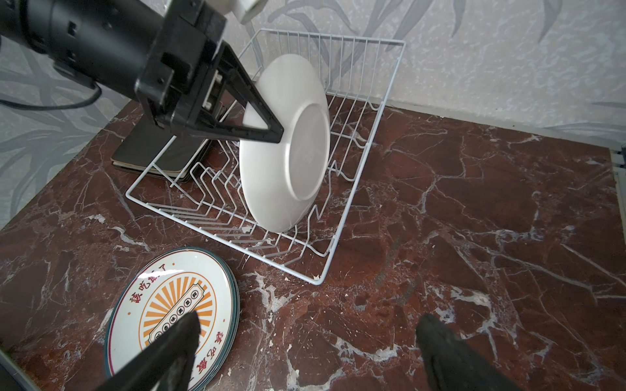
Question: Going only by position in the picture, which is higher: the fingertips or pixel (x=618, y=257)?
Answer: pixel (x=618, y=257)

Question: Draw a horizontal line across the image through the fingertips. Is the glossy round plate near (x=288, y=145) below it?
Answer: no

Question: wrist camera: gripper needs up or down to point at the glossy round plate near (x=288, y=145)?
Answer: up

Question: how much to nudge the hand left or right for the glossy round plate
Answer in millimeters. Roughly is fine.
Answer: left 14

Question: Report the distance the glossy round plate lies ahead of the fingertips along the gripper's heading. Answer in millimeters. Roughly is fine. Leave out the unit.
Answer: 160

